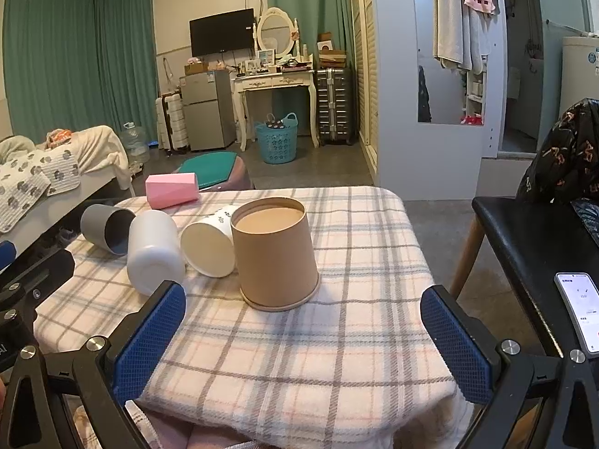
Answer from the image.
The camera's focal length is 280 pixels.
> Which half of the photo, right or left, would you crop off to keep the pink box at 165,191?
Right.
> Say the plain white cup at 155,253 is blown rightward. Does it drift toward the edge or the middle of the image?
The middle.
> If this picture were projected onto a screen, which side would the pink box at 165,191 be on for the audience in front: right or left?
Left.
> Which way, right or left, should the view swing so the shot moves off the brown paper cup at 272,241 and onto the plain white cup at 155,253?
Left.
> If the robot visits the brown paper cup at 272,241 first and then the grey cup at 103,224, which way does it travel between them, left or right?
Left.
> Which way should a virtual pan shift the view, left or right, so that the grey cup at 103,224 drifts toward the centre?
Left.
